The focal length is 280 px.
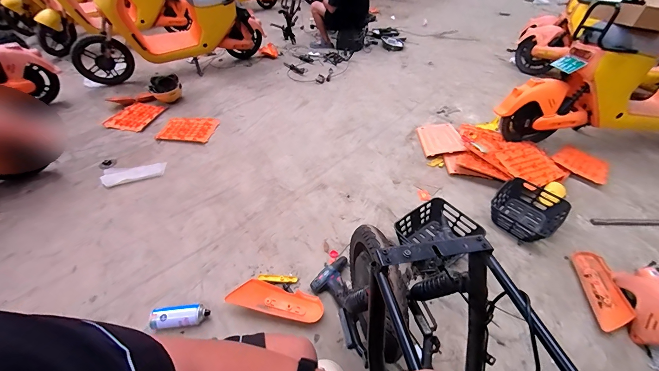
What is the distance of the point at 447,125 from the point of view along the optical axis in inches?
82.65

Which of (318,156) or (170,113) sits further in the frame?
(170,113)

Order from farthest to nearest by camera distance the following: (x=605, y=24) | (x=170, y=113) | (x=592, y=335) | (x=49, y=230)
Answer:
(x=170, y=113) > (x=605, y=24) > (x=49, y=230) > (x=592, y=335)

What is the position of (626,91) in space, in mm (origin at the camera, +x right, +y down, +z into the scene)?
(1855, -589, 1751)

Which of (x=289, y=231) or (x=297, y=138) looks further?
(x=297, y=138)

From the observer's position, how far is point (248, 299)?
1.060m

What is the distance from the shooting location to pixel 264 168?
1.706 m

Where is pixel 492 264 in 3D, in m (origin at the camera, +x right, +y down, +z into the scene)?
(0.286, 0.139, 0.493)

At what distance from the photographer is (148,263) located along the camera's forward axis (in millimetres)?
1185

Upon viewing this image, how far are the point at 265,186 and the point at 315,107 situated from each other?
1043 millimetres

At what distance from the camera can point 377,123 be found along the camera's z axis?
2.212 m

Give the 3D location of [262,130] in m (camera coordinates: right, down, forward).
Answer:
(-0.482, -0.396, 2.006)

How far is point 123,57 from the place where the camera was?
219.3 centimetres

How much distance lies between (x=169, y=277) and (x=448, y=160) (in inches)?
64.20

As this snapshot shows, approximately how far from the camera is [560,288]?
1196mm

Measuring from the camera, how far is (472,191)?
1640 millimetres

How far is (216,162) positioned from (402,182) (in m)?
1.121

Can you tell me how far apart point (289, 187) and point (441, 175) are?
3.005 feet

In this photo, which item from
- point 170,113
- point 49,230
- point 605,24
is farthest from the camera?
point 170,113

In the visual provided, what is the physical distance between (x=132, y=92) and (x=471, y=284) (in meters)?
2.554

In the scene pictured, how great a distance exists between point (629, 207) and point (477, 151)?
869 millimetres

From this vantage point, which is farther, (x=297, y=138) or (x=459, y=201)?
(x=297, y=138)

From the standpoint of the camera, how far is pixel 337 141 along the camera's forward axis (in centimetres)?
195.3
